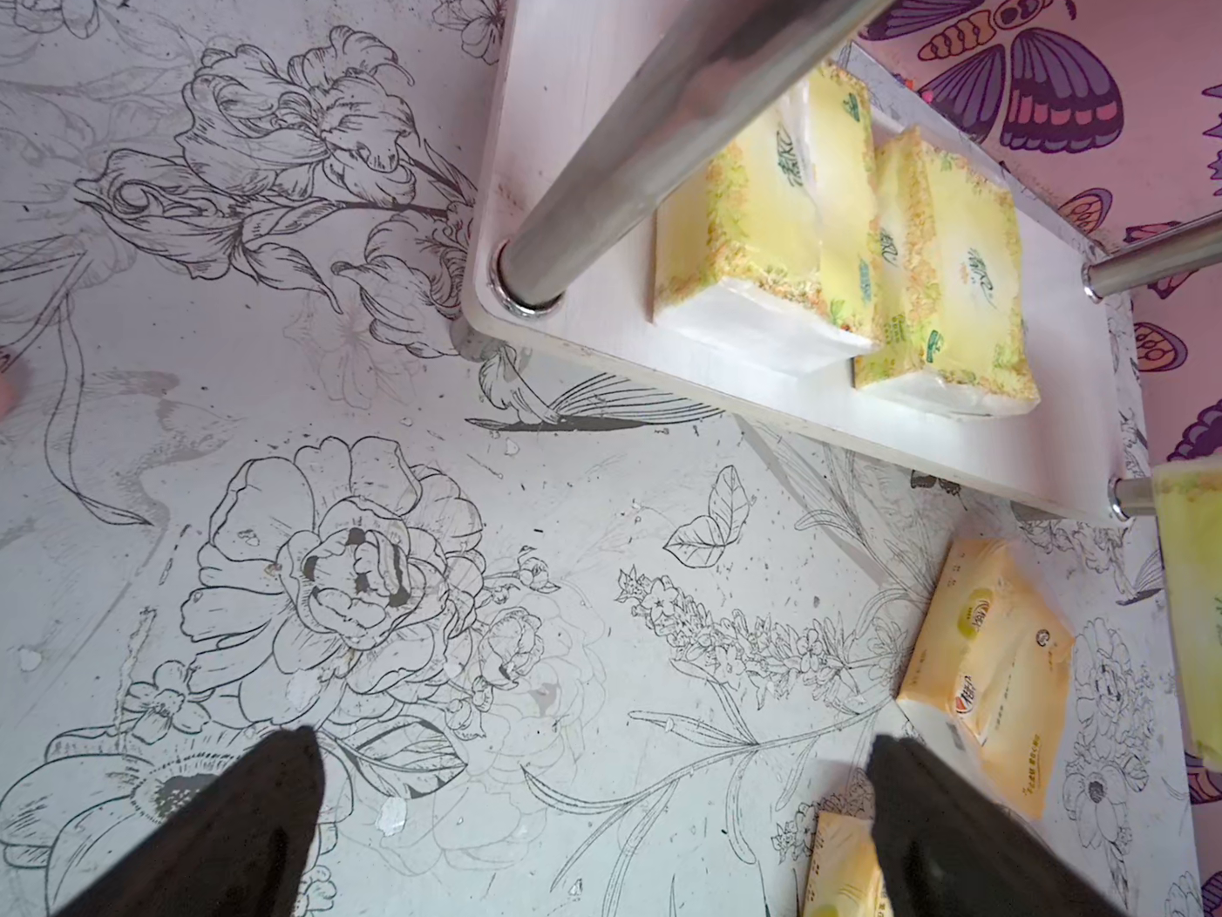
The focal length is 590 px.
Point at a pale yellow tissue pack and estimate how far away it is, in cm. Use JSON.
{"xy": [947, 363], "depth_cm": 27.6}
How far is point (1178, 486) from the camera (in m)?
0.31
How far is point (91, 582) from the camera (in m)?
0.19
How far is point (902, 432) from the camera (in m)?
0.31
